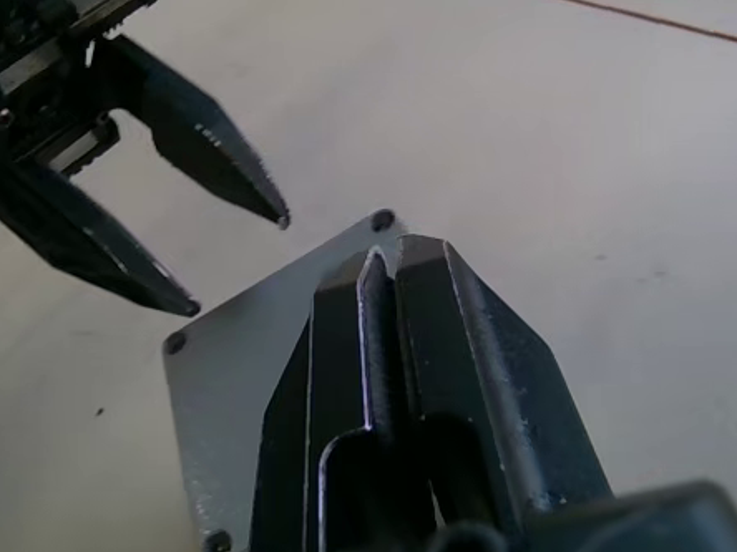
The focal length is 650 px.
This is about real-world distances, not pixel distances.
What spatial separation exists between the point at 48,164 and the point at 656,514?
183 millimetres

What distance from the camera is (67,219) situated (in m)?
0.158

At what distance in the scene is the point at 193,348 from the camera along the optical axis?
0.177 meters

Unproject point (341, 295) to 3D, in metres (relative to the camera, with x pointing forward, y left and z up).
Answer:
(0.079, 0.003, -0.002)

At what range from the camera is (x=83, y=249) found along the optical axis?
0.159 metres

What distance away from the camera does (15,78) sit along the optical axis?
6.40 inches

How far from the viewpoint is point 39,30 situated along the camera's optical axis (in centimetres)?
16.5

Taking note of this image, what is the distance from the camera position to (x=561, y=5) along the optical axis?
31.5 centimetres

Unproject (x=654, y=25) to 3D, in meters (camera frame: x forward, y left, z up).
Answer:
(0.279, -0.124, 0.109)

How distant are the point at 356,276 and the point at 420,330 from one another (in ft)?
0.049

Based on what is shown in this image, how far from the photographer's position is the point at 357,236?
0.180 meters

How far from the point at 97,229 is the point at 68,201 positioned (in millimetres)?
12

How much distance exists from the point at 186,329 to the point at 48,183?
0.176 feet

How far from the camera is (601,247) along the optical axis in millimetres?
223

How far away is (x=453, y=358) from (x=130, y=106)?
0.521 ft

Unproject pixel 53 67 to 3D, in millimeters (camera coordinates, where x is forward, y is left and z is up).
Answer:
(170, 85, 57)

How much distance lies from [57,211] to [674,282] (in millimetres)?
180

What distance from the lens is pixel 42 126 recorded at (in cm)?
17.7
